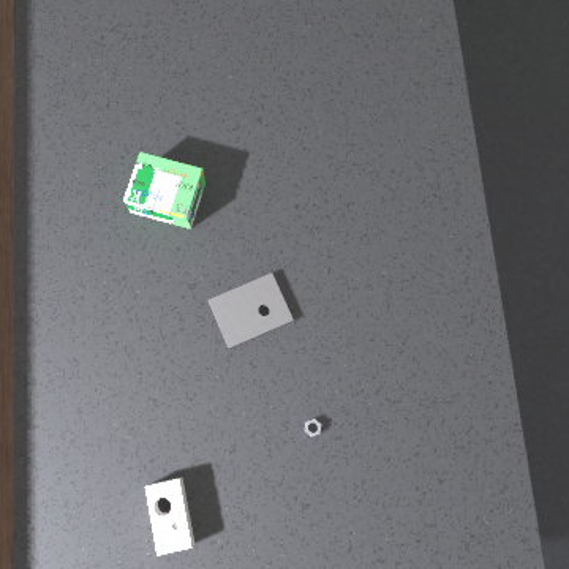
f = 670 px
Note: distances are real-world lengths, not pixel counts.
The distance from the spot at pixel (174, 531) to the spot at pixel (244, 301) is 29.1 centimeters.
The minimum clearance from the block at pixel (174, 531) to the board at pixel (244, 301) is 16.8 centimeters.
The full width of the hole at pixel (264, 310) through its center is 1.5 centimeters.
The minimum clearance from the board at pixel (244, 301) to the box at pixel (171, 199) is 10.0 centimeters.
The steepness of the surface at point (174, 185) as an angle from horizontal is 0 deg.
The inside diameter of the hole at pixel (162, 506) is 2.1 centimeters.
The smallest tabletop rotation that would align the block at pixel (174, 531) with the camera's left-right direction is 77 deg.
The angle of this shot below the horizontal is 77 deg.
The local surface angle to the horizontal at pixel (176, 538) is 1 deg.
